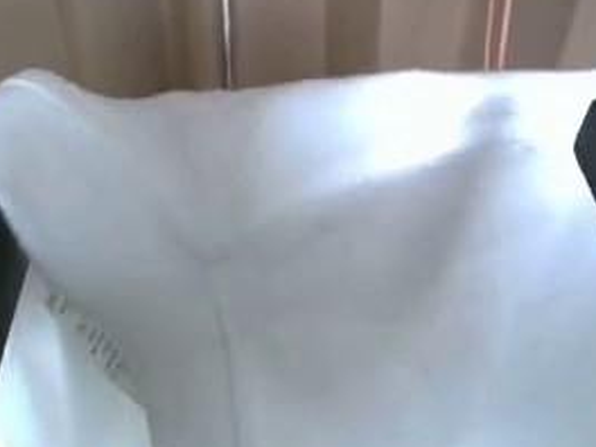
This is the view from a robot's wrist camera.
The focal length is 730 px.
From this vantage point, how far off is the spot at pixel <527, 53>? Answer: 87.4 cm
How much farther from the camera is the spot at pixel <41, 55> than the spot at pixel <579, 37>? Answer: 13.7 cm
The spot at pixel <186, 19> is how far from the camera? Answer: 90.7 cm
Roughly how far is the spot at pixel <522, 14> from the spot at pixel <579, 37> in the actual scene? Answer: 7.3 cm
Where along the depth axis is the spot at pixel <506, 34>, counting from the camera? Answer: 86.1 cm
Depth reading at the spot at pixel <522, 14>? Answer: 83.9 cm
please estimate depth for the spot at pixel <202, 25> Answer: 91.2 cm
